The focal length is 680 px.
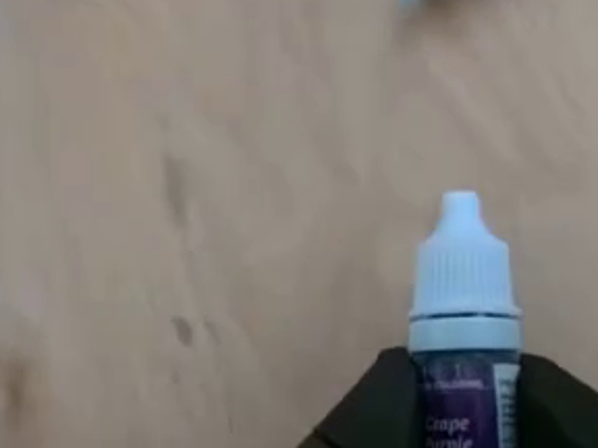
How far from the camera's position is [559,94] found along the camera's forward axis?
121 mm

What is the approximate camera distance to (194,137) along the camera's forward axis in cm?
13.3

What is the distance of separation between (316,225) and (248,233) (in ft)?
0.042

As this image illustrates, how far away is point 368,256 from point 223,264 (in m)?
0.026

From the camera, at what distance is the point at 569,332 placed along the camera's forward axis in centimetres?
10.7

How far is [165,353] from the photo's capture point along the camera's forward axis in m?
0.121

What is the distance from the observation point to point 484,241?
0.103m

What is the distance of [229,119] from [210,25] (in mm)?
21

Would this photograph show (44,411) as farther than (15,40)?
No

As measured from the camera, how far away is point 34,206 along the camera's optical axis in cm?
13.6

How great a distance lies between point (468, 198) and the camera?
0.359ft

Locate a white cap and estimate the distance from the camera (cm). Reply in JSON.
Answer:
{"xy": [464, 276], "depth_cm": 9.8}

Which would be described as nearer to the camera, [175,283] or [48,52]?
[175,283]

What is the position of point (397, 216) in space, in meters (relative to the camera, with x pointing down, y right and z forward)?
(-0.001, 0.018, 0.120)

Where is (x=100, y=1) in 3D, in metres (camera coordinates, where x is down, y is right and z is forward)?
(-0.046, -0.040, 0.148)

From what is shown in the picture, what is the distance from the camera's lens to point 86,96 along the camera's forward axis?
0.463 ft

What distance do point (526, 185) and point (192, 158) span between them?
0.206 ft

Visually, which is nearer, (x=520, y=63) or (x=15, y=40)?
(x=520, y=63)
